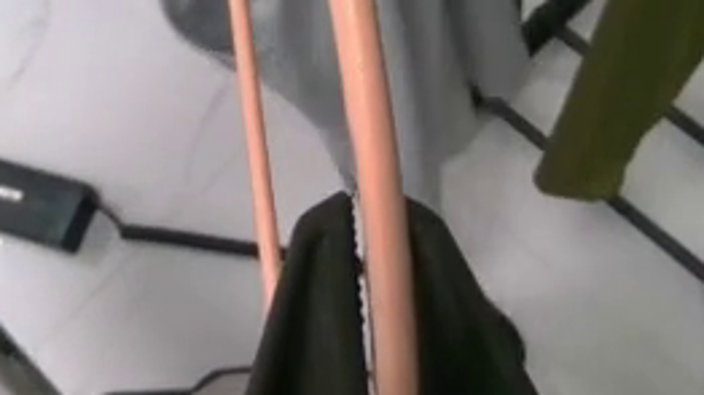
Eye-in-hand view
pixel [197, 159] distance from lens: 122 centimetres
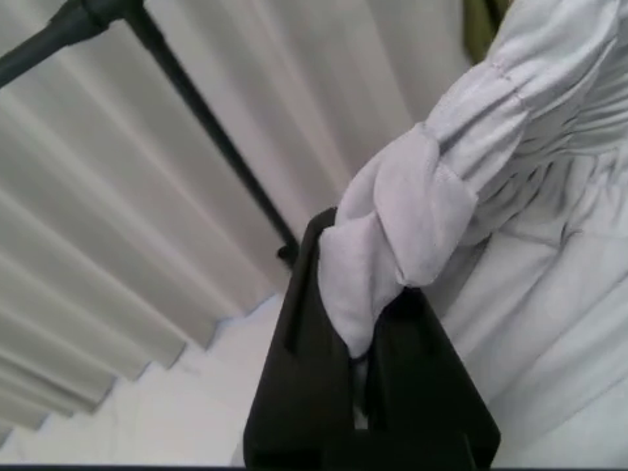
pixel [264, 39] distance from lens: 102 centimetres
